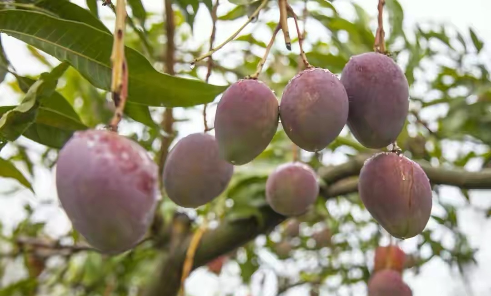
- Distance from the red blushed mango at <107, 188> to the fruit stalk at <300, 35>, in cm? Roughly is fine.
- Just about 32 cm.
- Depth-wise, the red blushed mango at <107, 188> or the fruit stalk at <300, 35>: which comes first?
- That's the red blushed mango.
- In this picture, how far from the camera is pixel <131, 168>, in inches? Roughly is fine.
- Estimated at 26 in.
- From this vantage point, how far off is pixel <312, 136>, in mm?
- 815 mm, roughly.
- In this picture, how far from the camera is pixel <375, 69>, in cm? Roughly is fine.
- Roughly 85 cm.
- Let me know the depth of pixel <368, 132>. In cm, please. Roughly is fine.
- Estimated at 83 cm.
